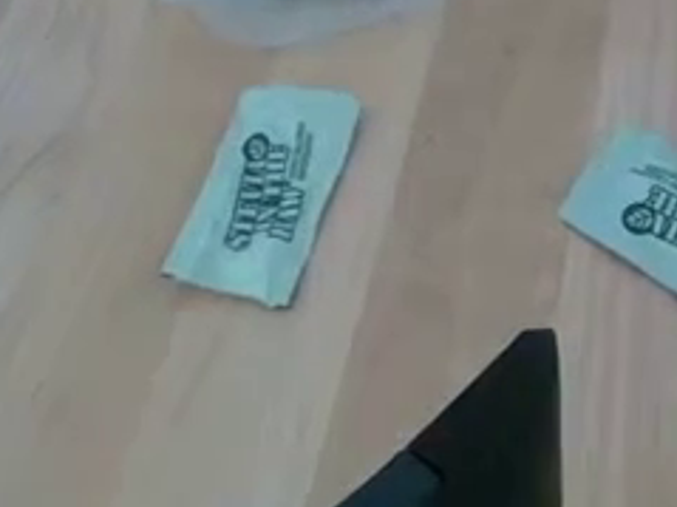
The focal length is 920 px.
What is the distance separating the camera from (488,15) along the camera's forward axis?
25.4cm

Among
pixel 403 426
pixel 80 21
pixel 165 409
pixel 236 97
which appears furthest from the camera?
pixel 80 21

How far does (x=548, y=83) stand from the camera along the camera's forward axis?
0.784 ft

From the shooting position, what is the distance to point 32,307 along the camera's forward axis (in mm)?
256

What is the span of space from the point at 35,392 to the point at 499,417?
0.612 ft

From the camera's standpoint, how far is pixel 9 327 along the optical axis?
0.256 metres

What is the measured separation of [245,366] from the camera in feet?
0.756

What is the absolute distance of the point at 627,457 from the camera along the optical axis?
19.3cm

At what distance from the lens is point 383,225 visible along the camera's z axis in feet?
0.774

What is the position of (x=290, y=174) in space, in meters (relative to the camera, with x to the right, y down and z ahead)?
(-0.012, -0.021, 0.248)

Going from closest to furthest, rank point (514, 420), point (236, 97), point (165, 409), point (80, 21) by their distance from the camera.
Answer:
1. point (514, 420)
2. point (165, 409)
3. point (236, 97)
4. point (80, 21)

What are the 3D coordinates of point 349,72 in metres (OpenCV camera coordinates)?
(0.004, -0.051, 0.260)

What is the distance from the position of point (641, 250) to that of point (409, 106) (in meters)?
0.076

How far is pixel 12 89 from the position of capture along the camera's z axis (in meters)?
0.292

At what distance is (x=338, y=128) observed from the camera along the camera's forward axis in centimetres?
24.9

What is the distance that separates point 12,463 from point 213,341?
0.174 ft

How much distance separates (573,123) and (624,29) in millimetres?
33

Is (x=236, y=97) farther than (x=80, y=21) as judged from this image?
No

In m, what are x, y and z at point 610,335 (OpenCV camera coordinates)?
(0.062, 0.019, 0.206)

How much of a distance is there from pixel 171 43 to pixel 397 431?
0.456ft

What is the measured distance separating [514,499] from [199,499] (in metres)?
0.164

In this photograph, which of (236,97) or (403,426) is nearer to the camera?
(403,426)
